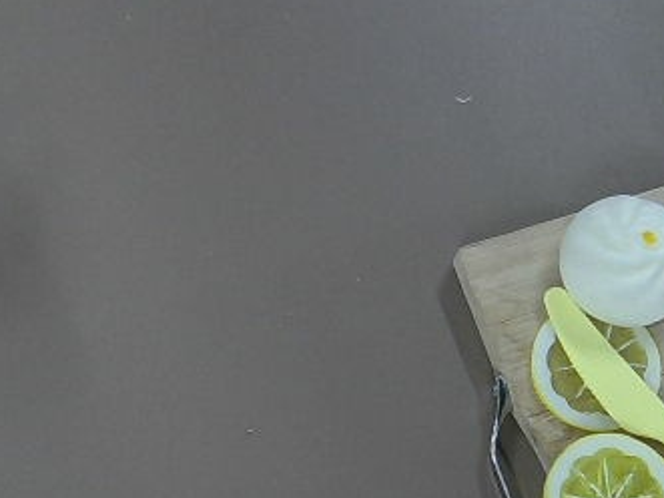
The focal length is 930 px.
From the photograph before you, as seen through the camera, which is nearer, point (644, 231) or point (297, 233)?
point (644, 231)

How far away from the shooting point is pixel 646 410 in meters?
0.401

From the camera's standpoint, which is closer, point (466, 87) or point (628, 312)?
point (628, 312)

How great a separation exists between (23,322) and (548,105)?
28.2 centimetres

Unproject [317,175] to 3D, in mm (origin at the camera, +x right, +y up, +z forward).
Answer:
(-7, 36, 466)

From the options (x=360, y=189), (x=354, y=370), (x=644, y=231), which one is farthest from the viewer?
(x=360, y=189)

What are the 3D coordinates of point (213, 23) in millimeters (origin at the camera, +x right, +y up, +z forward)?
(-62, 118, 496)

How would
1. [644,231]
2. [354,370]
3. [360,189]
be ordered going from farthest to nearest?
[360,189], [354,370], [644,231]

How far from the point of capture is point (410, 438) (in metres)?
0.419

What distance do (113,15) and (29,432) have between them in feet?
0.728

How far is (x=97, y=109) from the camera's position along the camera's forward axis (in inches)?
18.69

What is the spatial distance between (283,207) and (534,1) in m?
0.179

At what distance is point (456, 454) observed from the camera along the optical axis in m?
0.417

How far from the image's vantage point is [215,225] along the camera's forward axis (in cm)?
45.4

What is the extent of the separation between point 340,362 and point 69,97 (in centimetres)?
19.4

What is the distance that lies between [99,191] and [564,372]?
0.237m

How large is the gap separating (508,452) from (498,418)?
1.6cm

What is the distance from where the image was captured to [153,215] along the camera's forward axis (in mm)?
455

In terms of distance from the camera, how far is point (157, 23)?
1.623 feet

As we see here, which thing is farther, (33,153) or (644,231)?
(33,153)

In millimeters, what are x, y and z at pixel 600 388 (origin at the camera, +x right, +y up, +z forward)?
(117, -61, 405)

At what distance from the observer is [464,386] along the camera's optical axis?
0.429 metres

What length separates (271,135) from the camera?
473 millimetres
